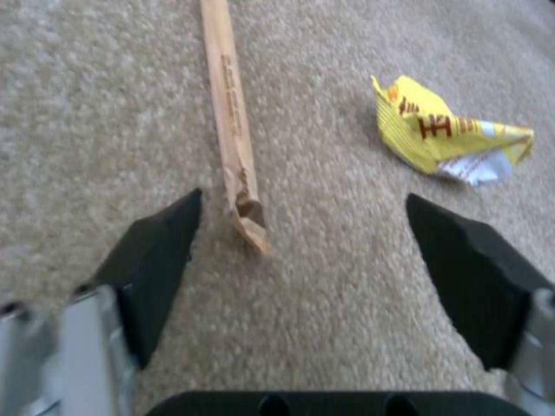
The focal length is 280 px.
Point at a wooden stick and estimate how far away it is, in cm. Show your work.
Position in the image: (232, 123)
Endpoints: (217, 130), (248, 125)
Span in pixels = √((248 - 217)² + (130 - 125)²) = 31 px
True span ≈ 1.7 cm
Distance = focal length × true span / span in pixels = 280 × 1.7 / 31 = 15.4 cm
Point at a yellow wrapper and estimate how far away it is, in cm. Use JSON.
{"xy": [445, 136], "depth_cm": 20.2}
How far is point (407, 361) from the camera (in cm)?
14.7
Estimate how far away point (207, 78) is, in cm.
16.0
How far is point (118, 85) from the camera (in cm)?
13.6
